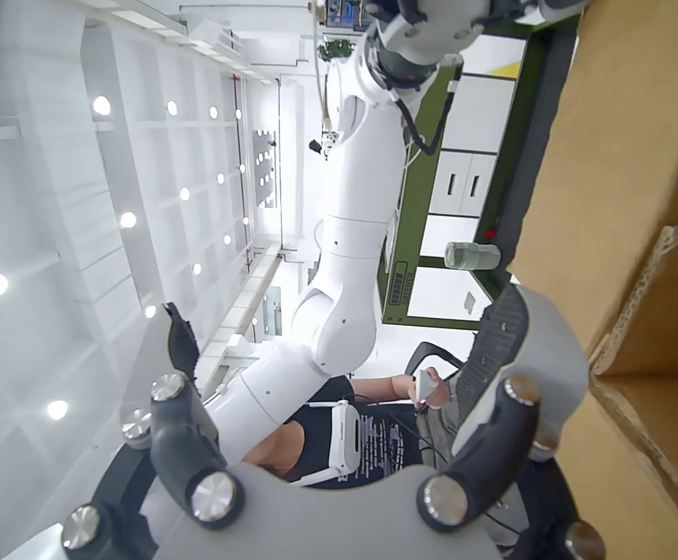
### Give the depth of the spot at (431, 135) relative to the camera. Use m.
0.500 metres

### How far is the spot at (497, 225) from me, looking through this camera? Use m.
0.875 metres

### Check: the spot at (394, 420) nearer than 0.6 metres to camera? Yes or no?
No

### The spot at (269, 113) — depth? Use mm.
6427 millimetres

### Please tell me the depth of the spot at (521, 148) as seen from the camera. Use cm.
74.7 centimetres

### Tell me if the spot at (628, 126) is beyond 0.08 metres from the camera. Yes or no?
Yes

